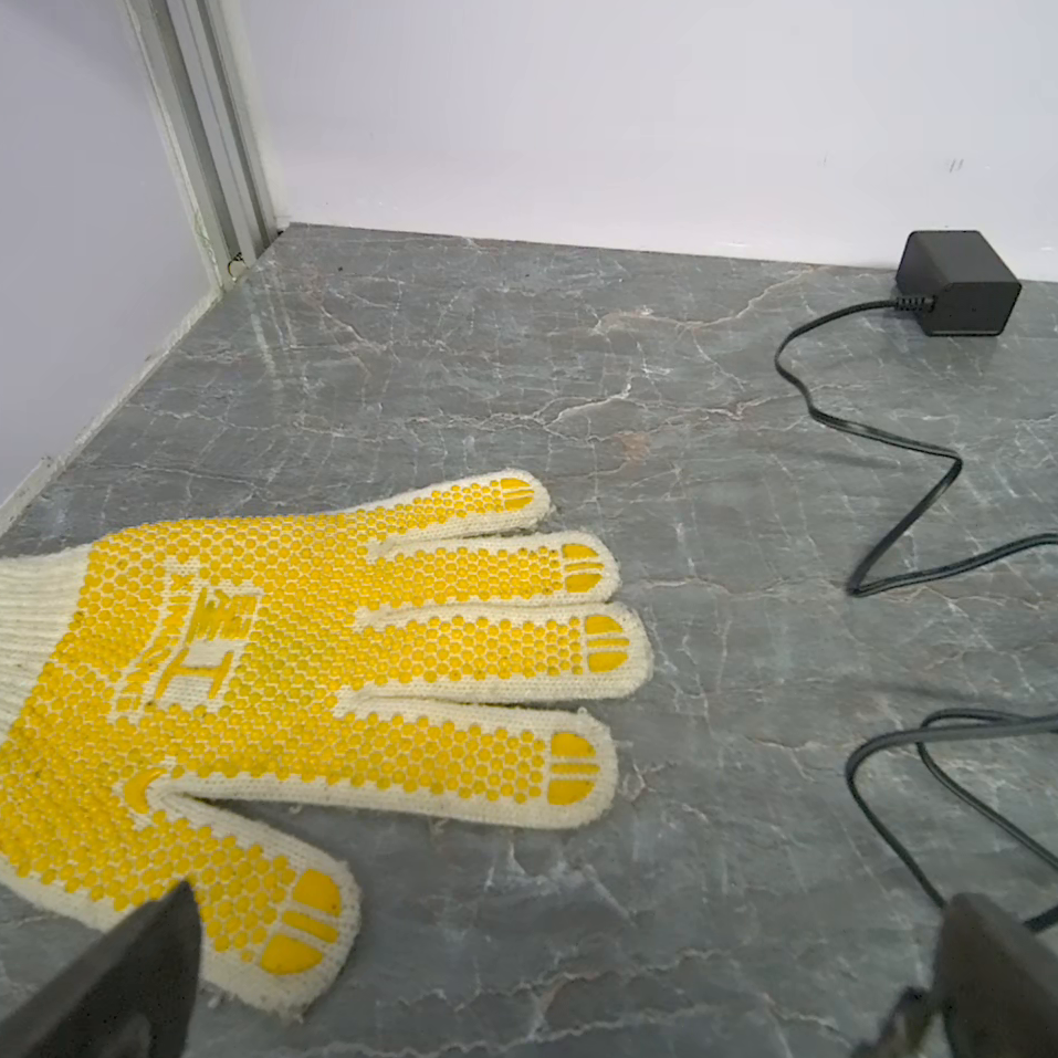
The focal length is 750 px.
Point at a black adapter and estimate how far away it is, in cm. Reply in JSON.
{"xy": [950, 270], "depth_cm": 33.6}
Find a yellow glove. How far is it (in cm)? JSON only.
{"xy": [169, 666], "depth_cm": 22.0}
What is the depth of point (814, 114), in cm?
37.8
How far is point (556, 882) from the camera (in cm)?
18.6
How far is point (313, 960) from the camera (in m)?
0.169
